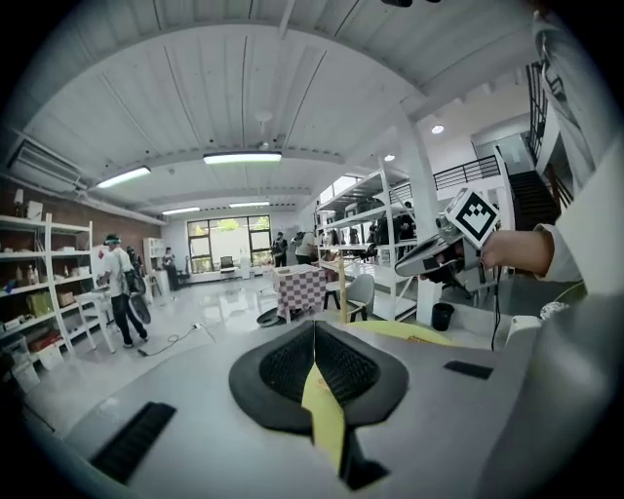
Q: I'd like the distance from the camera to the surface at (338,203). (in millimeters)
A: 2669 millimeters.
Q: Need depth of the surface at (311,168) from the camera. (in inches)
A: 126.1 inches.
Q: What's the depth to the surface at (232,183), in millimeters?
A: 3363 millimeters.
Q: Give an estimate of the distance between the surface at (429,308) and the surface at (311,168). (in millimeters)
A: 3461 millimeters.
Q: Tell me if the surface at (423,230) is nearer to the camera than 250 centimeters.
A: Yep.
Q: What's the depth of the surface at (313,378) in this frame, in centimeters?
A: 36.8 centimeters.
